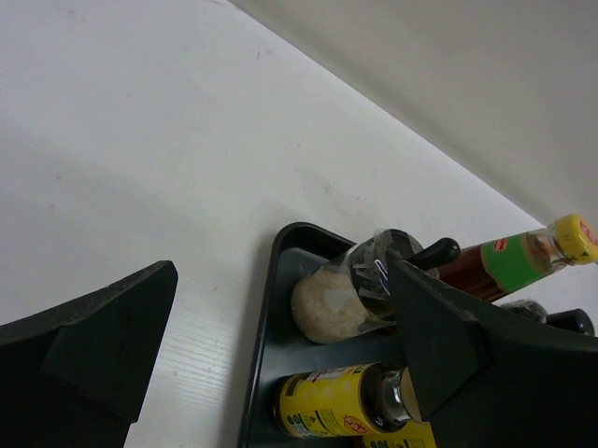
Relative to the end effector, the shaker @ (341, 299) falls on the right.
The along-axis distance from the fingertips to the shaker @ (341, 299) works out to 1.8 inches.
